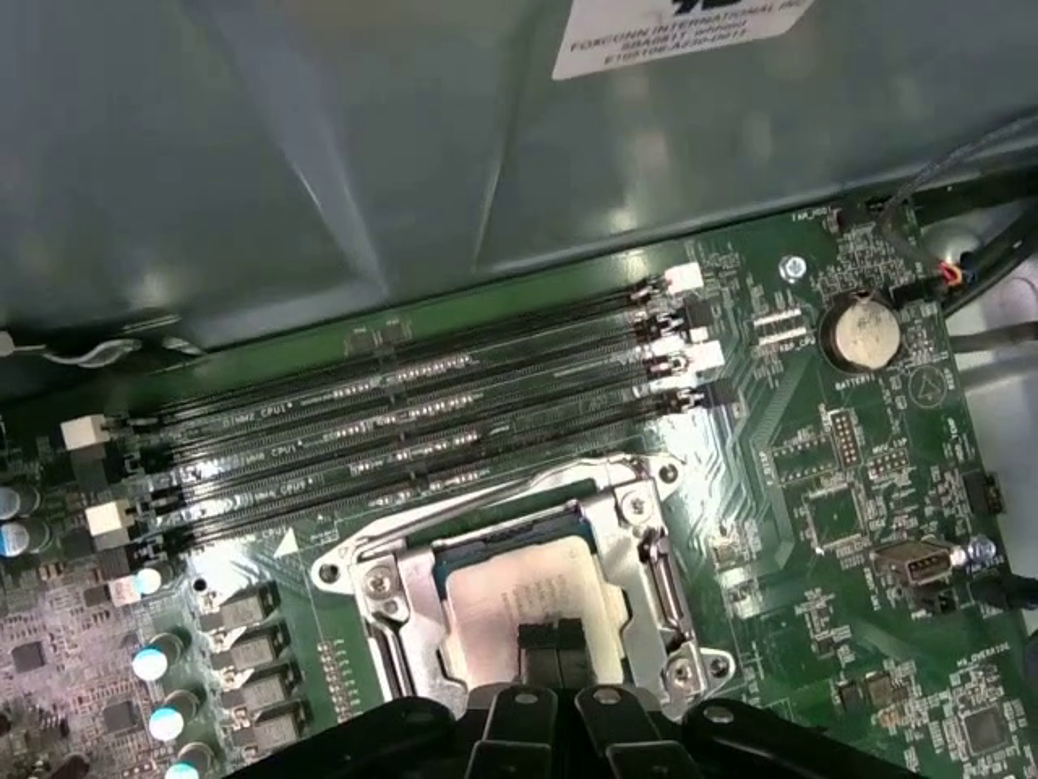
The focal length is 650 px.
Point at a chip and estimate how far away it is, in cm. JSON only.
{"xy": [985, 726], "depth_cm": 18.8}
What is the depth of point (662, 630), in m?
0.172
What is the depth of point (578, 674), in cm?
13.5
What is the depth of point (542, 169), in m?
0.103
